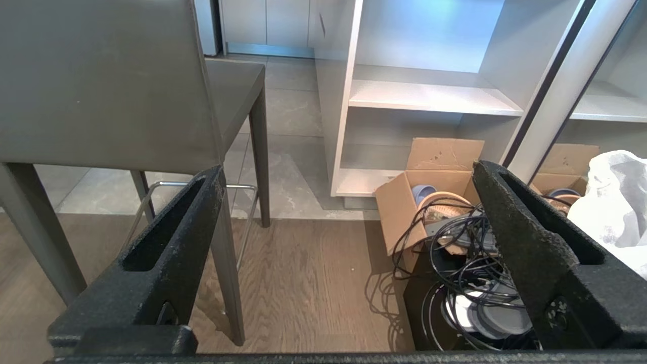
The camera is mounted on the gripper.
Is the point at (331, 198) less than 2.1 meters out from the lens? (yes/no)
Yes
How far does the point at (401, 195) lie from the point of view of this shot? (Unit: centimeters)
The estimated depth of the point at (401, 195) from the camera is 102.6 centimeters.
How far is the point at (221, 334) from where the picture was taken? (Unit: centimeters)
The depth of the point at (221, 334) is 84.6 centimeters.
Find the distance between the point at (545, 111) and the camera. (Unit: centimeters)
The point at (545, 111) lies at roughly 94.5 centimeters from the camera.
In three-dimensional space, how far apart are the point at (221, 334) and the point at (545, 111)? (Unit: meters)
In the real scene, the point at (221, 334) and the point at (545, 111) are separated by 1.093 meters, point to point.
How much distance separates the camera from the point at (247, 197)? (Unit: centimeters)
From the viewpoint of this photo, the point at (247, 197) is 125.5 centimeters away.
